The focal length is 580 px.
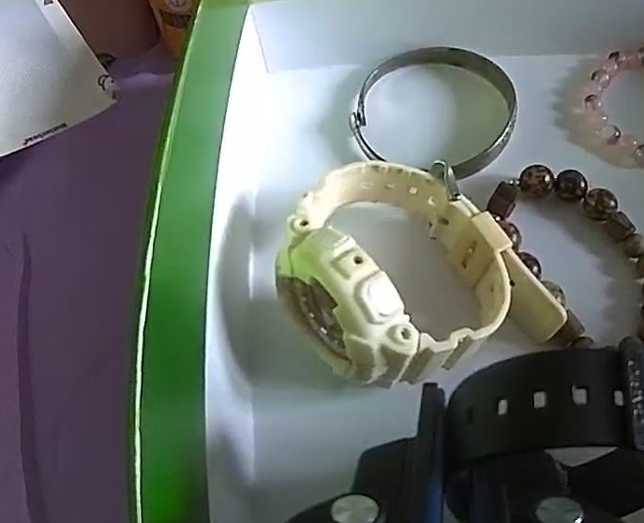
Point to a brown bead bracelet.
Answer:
(584,259)

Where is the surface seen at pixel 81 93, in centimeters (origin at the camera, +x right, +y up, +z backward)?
(-9.2, 6.0, -19.5)

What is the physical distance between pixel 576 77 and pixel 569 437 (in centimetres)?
16.8

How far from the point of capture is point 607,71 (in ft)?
0.65

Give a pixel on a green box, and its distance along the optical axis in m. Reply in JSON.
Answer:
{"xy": [172, 221], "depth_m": 0.122}

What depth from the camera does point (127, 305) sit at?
18.6 centimetres

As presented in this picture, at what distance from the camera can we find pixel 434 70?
0.21 m

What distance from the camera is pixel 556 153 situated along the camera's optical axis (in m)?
0.19

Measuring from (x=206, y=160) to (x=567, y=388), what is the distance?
0.345 ft

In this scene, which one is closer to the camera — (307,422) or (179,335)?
(179,335)

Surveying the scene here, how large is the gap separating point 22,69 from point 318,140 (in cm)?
11.8

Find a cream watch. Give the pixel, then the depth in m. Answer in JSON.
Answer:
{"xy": [378, 287], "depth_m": 0.133}

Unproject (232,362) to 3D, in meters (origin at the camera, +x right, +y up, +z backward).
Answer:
(-0.025, -0.027, -0.156)

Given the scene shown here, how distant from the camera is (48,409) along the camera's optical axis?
0.571 feet

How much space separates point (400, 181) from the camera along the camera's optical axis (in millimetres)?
170

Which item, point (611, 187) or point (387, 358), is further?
point (611, 187)

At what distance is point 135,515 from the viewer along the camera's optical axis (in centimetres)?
8.7

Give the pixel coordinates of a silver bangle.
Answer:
(439,118)

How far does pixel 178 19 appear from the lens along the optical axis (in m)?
0.21

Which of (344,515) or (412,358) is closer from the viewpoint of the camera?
(344,515)

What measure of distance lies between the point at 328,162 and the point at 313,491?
0.11 meters

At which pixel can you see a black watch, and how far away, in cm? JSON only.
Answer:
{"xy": [570, 418], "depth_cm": 8.4}

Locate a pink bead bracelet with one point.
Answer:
(636,109)
